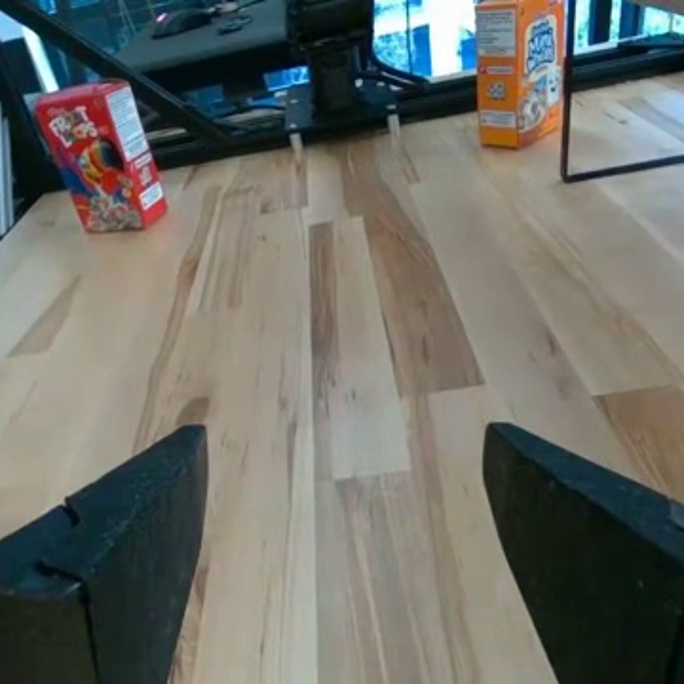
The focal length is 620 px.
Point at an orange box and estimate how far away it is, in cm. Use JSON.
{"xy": [521, 59], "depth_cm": 51.4}
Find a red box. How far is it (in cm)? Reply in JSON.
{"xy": [90, 124], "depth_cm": 52.6}
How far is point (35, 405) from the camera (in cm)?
37.2
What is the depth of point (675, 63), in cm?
64.9
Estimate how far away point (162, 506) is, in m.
0.081
